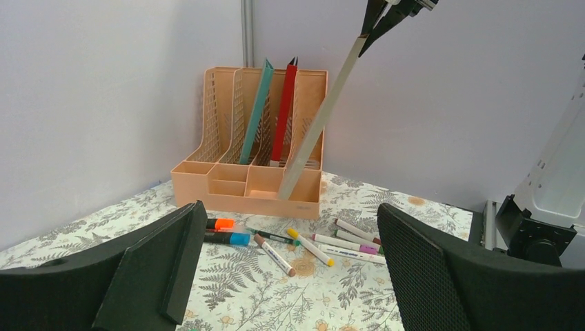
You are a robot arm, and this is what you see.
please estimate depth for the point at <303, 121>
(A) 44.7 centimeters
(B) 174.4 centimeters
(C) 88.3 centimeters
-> (C) 88.3 centimeters
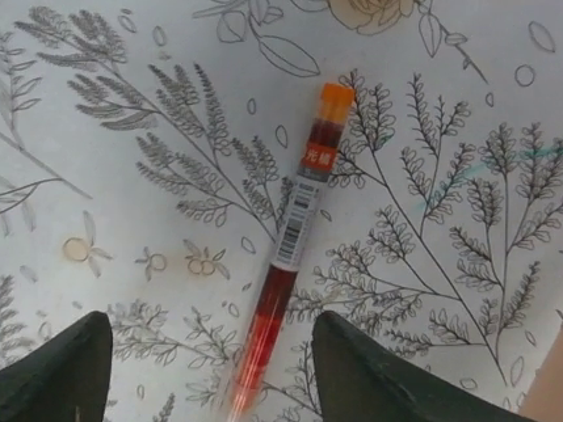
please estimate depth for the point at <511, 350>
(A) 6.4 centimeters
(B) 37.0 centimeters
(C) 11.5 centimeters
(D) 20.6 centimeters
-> (D) 20.6 centimeters
